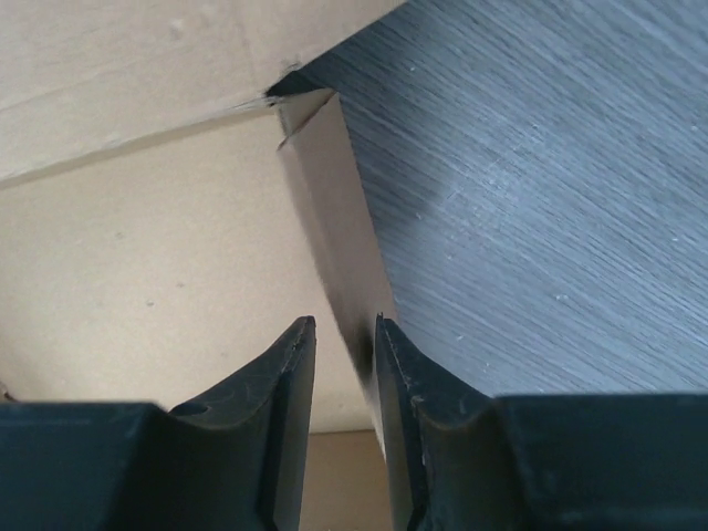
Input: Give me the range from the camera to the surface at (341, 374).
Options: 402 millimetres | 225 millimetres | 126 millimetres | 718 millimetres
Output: 225 millimetres
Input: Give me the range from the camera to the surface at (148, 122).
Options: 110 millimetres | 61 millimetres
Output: 110 millimetres
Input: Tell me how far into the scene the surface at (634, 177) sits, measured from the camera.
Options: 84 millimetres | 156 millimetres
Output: 156 millimetres
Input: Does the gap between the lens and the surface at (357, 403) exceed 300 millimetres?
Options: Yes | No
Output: No
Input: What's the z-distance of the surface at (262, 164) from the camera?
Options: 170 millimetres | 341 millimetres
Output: 170 millimetres
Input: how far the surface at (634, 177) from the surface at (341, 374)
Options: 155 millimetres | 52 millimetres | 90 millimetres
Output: 155 millimetres
